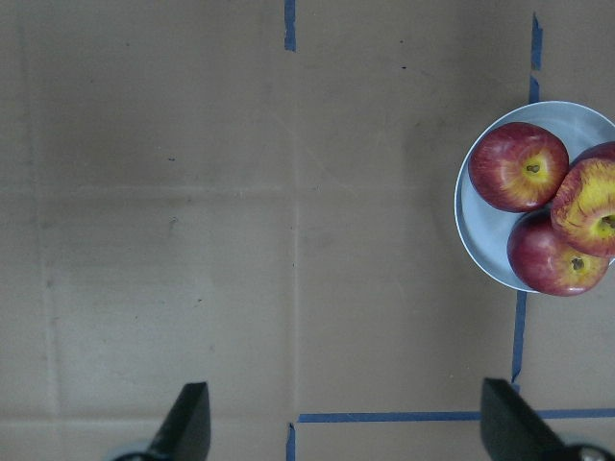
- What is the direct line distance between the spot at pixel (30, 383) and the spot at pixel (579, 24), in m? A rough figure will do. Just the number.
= 0.65
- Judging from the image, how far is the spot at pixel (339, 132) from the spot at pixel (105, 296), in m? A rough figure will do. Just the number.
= 0.28
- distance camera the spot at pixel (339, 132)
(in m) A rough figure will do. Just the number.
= 0.43
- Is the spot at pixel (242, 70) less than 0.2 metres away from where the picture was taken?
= no
